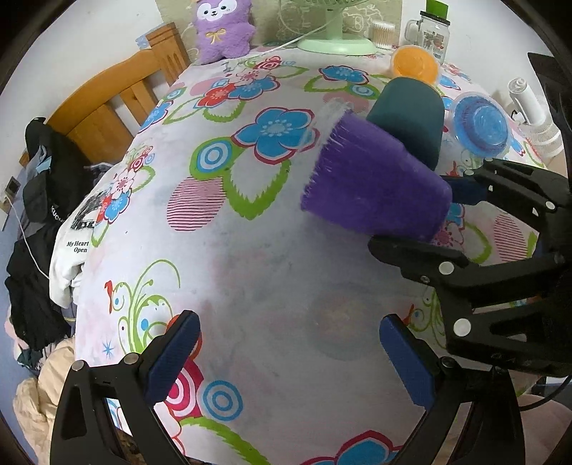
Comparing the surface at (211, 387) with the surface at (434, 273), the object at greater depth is the surface at (211, 387).
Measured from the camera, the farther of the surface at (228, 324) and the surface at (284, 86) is the surface at (284, 86).
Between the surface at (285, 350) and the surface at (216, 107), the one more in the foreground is the surface at (285, 350).
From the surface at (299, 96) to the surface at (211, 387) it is 12 in.
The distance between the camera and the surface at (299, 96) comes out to 9 in.
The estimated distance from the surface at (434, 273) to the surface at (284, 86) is 11 in.
